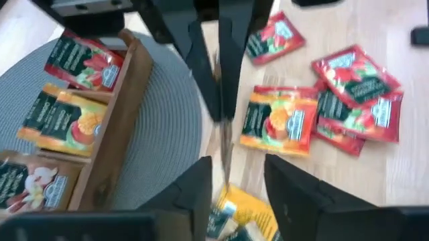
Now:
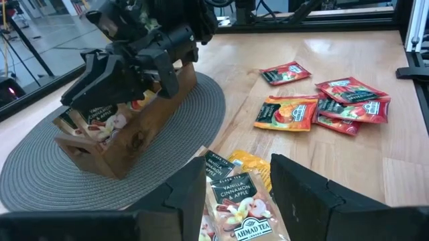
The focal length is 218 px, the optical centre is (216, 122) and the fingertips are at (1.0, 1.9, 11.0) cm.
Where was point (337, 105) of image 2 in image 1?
[340, 106]
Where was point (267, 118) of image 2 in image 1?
[255, 129]
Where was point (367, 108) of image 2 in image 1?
[376, 114]
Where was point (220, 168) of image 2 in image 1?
[213, 224]
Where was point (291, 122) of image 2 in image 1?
[286, 140]
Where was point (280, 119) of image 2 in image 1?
[272, 133]
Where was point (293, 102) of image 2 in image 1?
[287, 102]
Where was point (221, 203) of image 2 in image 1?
out of view
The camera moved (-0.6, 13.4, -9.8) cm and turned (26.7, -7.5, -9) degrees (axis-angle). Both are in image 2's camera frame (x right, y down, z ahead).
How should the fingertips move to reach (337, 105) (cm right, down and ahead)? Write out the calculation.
In image 1: (340, 106)
Lens distortion: small
Without the rotation = (340, 106) rotated by (-26.7, 7.5, 9) degrees = (390, 243)
Disparity in y = 243 − 105 = 138 px
Pixels from centre = 243 − 122 = 121 px
Depth = (focal length × move down − pixels from centre × move ahead) / disparity = (218 × 13.4 − 121 × (-9.8)) / 138 = (2921.2 − (-1185.8)) / 138 = 4107 / 138 = 29.8 cm
Right of the camera ≈ 16.7 cm
Down from the camera ≈ -2.4 cm
From the fingertips = (right, down, depth) − fingertips = (16.7, -2.4, 29.8) − (1.0, 1.9, 11.0) = (15.7, -4.3, 18.8) cm
Between the fingers? no
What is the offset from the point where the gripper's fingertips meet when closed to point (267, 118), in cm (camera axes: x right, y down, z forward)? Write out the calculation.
In image 1: (255, 129)
Lens distortion: small
Without the rotation = (255, 129) rotated by (-26.7, 7.5, 9) degrees = (283, 253)
Disparity in y = 253 − 118 = 135 px
Pixels from centre = 253 − 122 = 131 px
Depth = (focal length × move down − pixels from centre × move ahead) / disparity = (218 × 13.4 − 131 × (-9.8)) / 135 = (2921.2 − (-1283.8)) / 135 = 4205 / 135 = 31.1 cm
Right of the camera = (x − centre x) × depth / focal length = (267 − 216) × 31.1 / 218 = 7.3 cm
Down from the camera = (y − centre y) × depth / focal length = (118 − 122) × 31.1 / 218 = -0.6 cm
From the fingertips = (right, down, depth) − fingertips = (7.3, -0.6, 31.1) − (1.0, 1.9, 11.0) = (6.3, -2.5, 20.1) cm
Between the fingers? no
